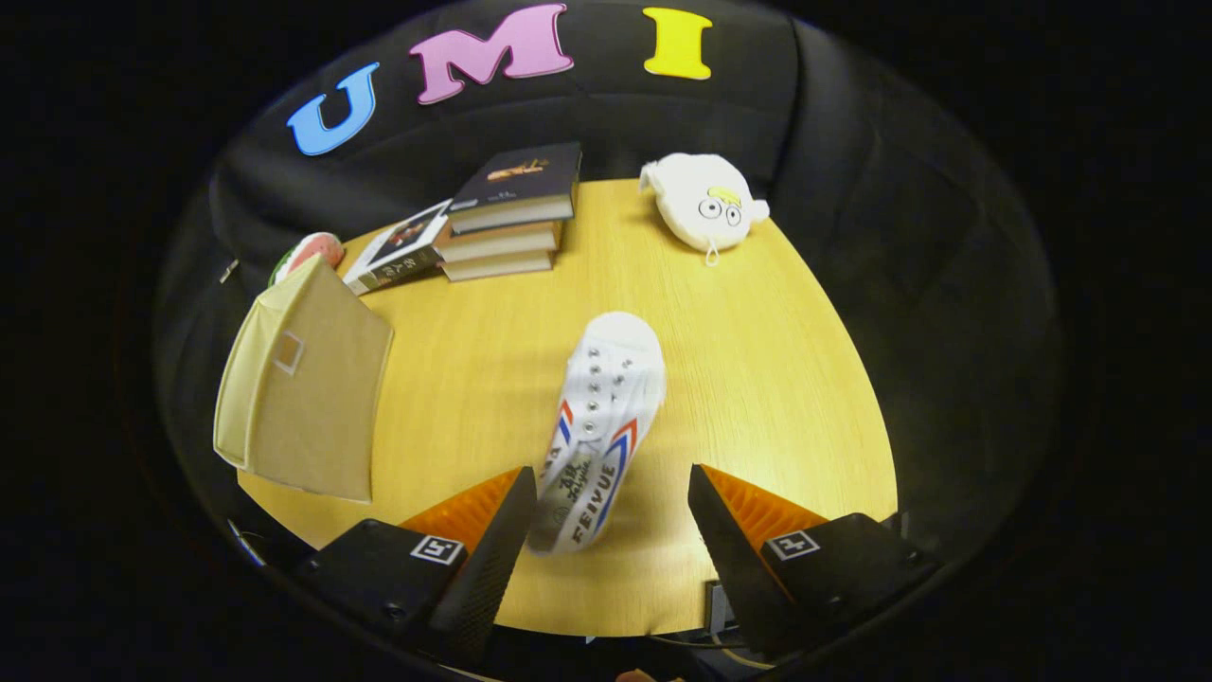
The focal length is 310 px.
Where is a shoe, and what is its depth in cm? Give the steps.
Pixel: (600, 431)
Edge pixels: (554, 427), (638, 447)
Span in pixels = sqrt((638 - 554)**2 + (447 - 427)**2) = 86 px
Actual span ~ 6.9 cm
Distance from the camera = focal length * actual span / span in pixels = 310 * 6.9 / 86 = 24.9 cm
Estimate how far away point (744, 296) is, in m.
0.352
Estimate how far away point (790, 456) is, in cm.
24.6
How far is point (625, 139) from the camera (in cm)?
56.8
